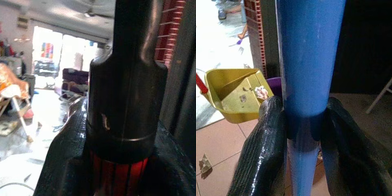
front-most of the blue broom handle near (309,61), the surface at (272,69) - the blue broom handle near (309,61)
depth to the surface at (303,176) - 5 in
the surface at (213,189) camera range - 30 in
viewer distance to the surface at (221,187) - 30 in
